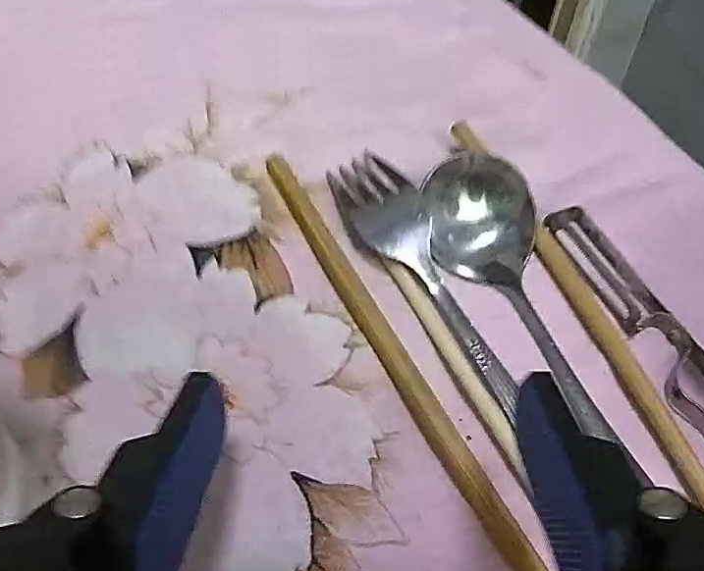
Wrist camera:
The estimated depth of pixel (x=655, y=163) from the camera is 25.4 cm.
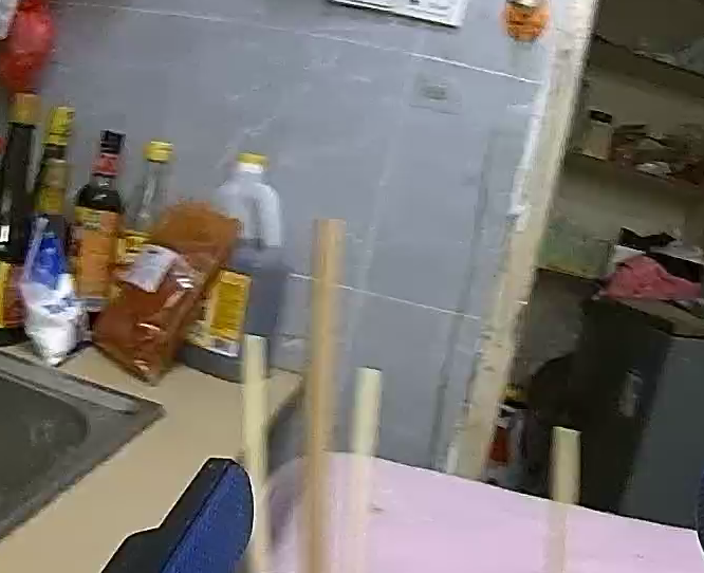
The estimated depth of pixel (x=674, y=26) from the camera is 190.7 cm.
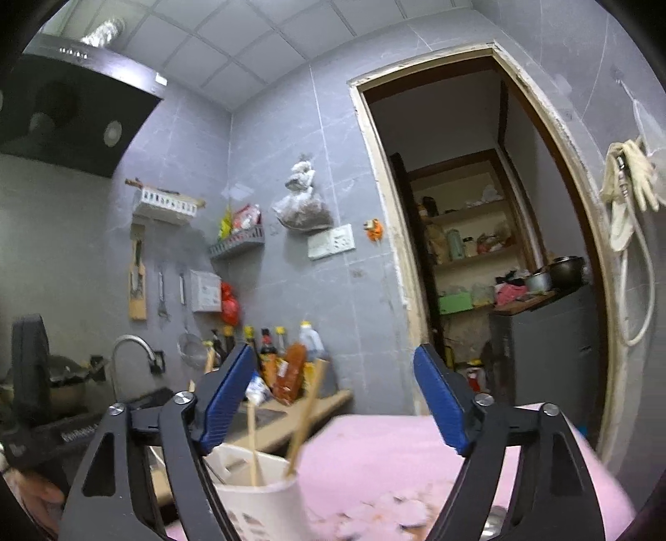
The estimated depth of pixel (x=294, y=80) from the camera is 106.3 cm.
